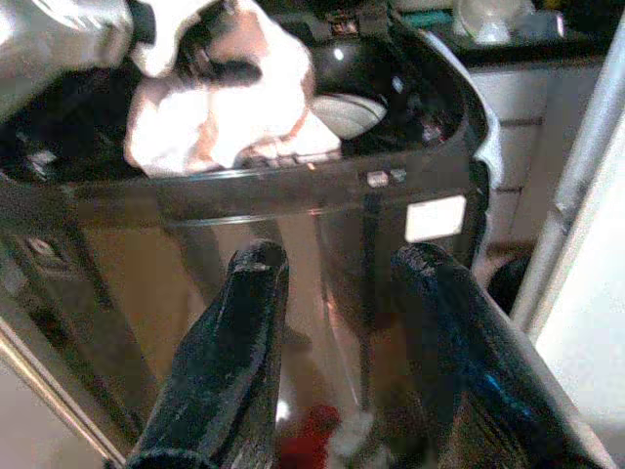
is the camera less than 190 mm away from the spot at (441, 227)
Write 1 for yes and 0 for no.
0

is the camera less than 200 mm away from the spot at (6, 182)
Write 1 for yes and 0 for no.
0

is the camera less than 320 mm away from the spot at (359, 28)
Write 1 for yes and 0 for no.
0

